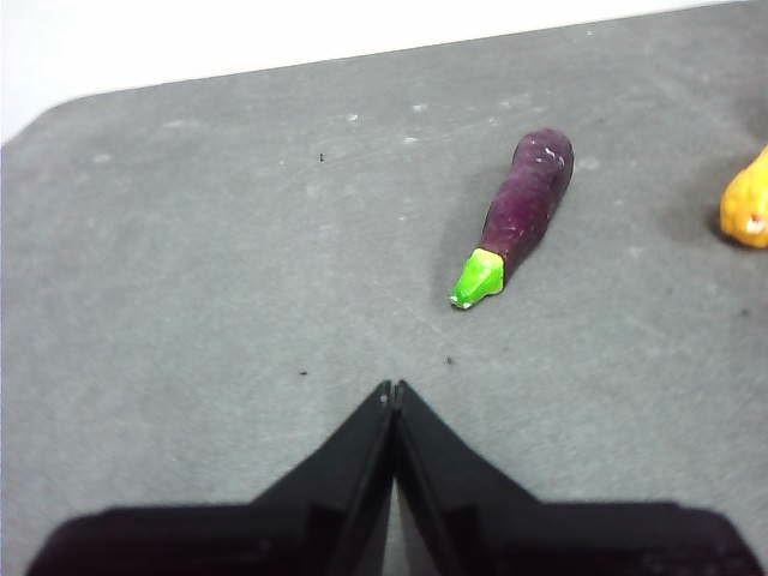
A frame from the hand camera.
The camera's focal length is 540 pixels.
> Give the two-axis move, ignoring depth, that centers the gripper on the eggplant.
7.2 centimeters right / 0.4 centimeters up.
> How much lateral travel brings the tool tip in line with the corn?
19.0 centimeters right.
> The eggplant: still ahead of the fingertips after they advance 8 centimeters in the direction they face? (Y/N)
Y.
> What distance along the pointing axis separates the jaws from the corn?
17.7 centimeters.
> Where does the corn lie vertically with respect to the gripper's line of approach, according to the wrist camera?
1.0 centimeters up.
